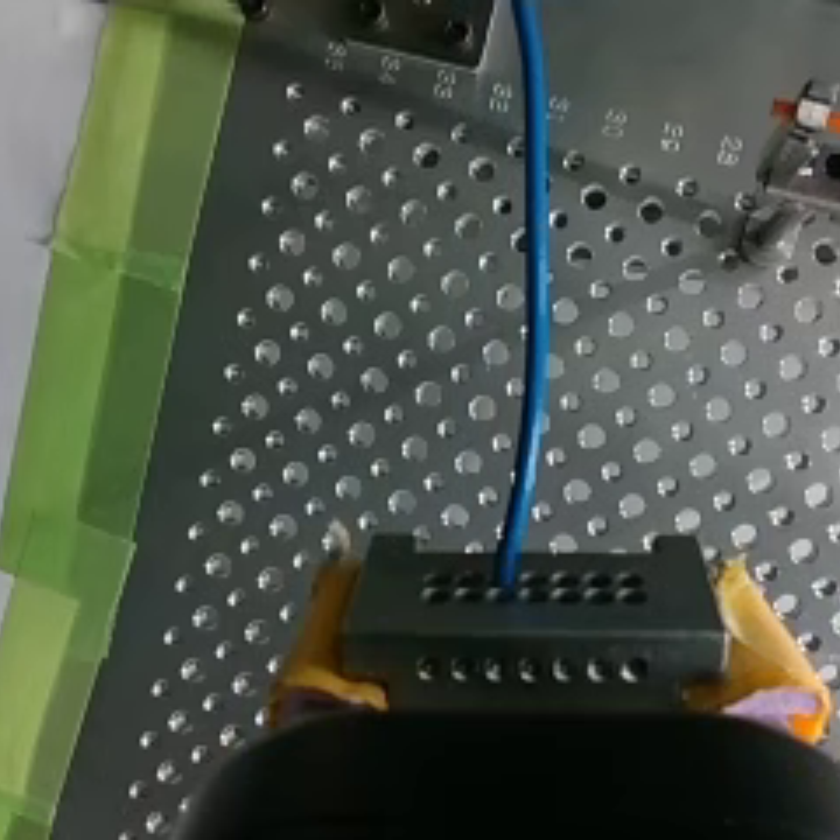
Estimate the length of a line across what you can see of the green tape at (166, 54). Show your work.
Physical size ≈ 4.8 cm
Opposite edges: (25, 408), (152, 434)
Size in pixels = √((152 − 25)² + (434 − 408)²) = 130 px
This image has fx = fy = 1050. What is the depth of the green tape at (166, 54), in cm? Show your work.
Distance = focal length × physical size ÷ size in pixels = 1050 × 4.8 ÷ 130 = 38.8 cm
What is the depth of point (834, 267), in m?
0.355
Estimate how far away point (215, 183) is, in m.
0.374
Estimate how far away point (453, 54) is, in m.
0.357
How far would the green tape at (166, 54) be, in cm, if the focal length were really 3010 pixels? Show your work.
Distance = focal length × physical size ÷ size in pixels = 3010 × 4.8 ÷ 130 = 111.1 cm
